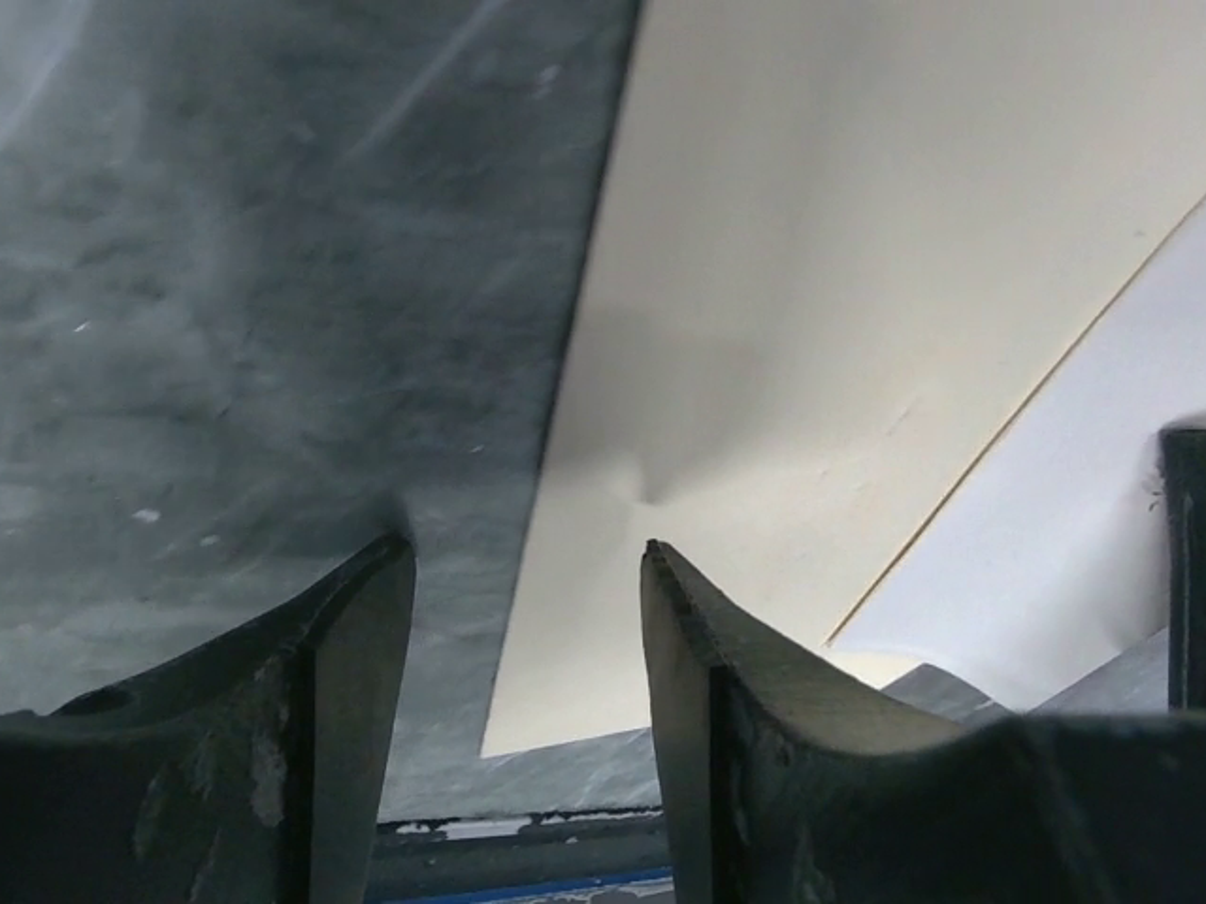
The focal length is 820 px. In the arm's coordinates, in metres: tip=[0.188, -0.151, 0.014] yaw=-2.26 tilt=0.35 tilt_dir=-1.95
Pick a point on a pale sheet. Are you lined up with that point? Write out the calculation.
Pale sheet: at (911, 170)
Spot straight below the gripper: (510, 517)
Gap right in the image ≈ 0.064 m
Gap up in the image ≈ 0.062 m
Image right, in the arm's axes = (cos(yaw), sin(yaw)) = (cos(-2.26), sin(-2.26)) = (-0.636, -0.772)
Image up, in the arm's axes = (-sin(yaw), cos(yaw)) = (0.772, -0.636)
Move = gap right * image right + gap up * image up = 0.064 * (-0.636, -0.772) + 0.062 * (0.772, -0.636) = (0.007, -0.089) m
Goal = tip + move = (0.188, -0.151) + (0.007, -0.089) = (0.195, -0.240) m
Length of the move = sqrt(0.007^2 + (-0.089)^2) = 0.089 m
Lined up (within 0.02 m)? 0.089 >= 0.02, so no
